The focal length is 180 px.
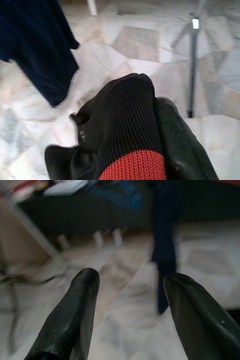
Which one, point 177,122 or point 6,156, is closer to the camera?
point 177,122

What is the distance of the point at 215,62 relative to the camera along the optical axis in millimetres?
904

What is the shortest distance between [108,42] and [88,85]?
1.017ft

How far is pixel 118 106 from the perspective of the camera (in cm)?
7.1

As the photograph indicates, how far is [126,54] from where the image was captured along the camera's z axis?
1.01 meters

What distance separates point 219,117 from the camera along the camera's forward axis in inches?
30.71

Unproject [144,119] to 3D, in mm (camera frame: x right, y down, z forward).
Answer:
(9, 11, 64)

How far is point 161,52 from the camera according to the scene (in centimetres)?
98.4

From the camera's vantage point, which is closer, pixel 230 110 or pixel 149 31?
pixel 230 110

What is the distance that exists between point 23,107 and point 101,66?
1.475 ft

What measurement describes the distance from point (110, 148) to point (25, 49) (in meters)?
0.52

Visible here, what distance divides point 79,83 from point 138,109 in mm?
897

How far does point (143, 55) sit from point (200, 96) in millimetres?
362

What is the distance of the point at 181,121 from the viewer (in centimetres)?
7.1

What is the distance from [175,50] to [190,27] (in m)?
0.31

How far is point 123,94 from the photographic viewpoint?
0.245ft

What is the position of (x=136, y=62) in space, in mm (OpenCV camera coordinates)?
(86, -147, 969)

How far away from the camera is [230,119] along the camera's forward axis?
2.536ft

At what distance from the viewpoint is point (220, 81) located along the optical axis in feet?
2.79

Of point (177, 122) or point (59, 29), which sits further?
point (59, 29)

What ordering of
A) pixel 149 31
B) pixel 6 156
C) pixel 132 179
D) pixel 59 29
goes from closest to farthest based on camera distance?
pixel 132 179 → pixel 59 29 → pixel 6 156 → pixel 149 31

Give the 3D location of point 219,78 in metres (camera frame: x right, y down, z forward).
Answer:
(0.473, -0.054, 0.859)

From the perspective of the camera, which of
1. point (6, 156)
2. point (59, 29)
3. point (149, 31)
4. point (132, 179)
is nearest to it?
point (132, 179)
